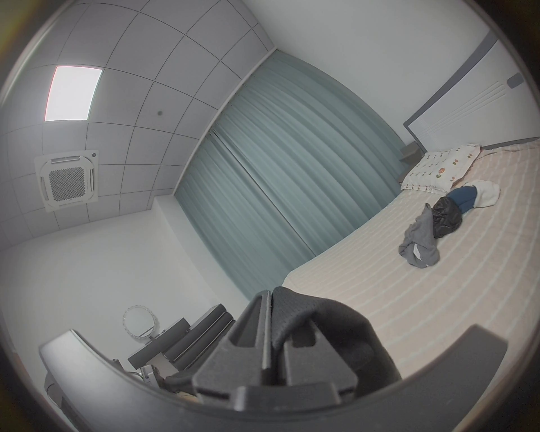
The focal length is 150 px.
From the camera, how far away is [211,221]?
247.1cm

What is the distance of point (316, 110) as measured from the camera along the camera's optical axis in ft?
4.794

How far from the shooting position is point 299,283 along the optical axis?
1195mm

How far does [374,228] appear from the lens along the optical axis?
99.2cm

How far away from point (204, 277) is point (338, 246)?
2175 millimetres

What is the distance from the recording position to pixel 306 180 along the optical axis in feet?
5.535

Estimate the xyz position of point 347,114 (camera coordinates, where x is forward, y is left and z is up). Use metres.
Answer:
(1.332, -0.901, 1.177)

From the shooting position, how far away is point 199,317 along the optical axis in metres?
2.023

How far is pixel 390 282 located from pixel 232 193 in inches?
82.68

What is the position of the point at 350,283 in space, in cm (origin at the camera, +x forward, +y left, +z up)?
(68.1, -44.0, -36.3)

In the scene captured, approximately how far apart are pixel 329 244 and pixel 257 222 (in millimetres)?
1022

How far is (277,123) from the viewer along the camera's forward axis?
5.529 ft

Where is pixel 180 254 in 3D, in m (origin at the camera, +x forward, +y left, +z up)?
(2.359, 1.609, -0.682)

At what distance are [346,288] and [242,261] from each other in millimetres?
1932

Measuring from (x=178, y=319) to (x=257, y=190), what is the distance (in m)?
2.375

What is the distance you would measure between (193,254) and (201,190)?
3.825 feet

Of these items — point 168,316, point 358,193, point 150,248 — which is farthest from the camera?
point 150,248

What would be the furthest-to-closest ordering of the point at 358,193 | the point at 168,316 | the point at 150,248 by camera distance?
the point at 150,248 > the point at 168,316 > the point at 358,193

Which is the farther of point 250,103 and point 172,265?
point 172,265

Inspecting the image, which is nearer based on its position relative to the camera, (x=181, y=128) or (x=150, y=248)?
(x=181, y=128)

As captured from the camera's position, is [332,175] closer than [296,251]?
Yes

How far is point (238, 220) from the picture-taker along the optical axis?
2.206 meters

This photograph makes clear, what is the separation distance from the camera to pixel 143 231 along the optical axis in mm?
2241
